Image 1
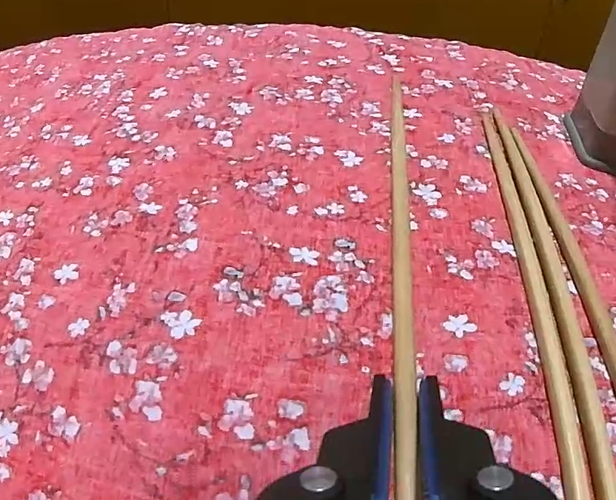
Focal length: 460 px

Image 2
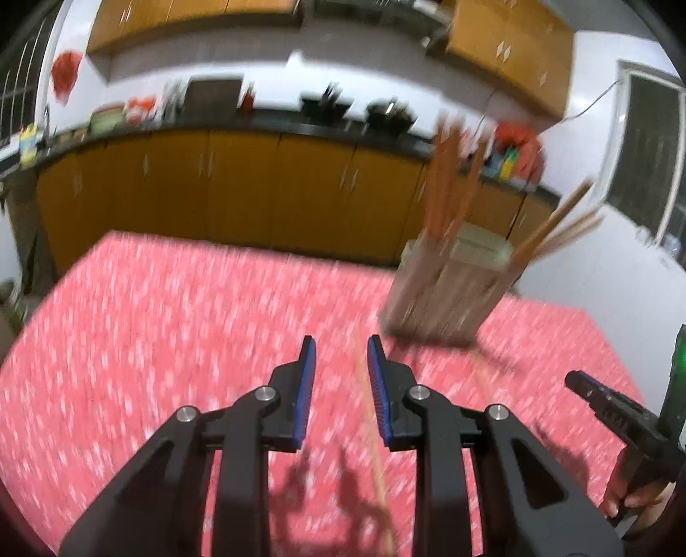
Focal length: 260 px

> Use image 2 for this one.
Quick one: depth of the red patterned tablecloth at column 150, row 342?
9.1 inches
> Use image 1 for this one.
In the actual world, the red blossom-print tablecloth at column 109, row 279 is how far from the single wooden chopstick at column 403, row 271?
4.2 inches
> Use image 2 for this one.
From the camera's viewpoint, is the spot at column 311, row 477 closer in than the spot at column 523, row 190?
yes
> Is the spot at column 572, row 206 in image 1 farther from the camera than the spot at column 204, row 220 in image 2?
no
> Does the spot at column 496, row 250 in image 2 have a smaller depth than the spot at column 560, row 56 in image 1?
yes
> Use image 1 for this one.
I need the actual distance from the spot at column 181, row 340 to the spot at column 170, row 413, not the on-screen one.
1.0 inches
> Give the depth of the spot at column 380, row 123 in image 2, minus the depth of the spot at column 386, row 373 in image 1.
47.2 inches
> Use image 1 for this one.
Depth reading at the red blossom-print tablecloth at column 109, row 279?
6.1 inches
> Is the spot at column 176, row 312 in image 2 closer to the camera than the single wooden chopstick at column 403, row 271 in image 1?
no
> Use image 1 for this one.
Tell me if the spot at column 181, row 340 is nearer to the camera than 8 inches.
yes
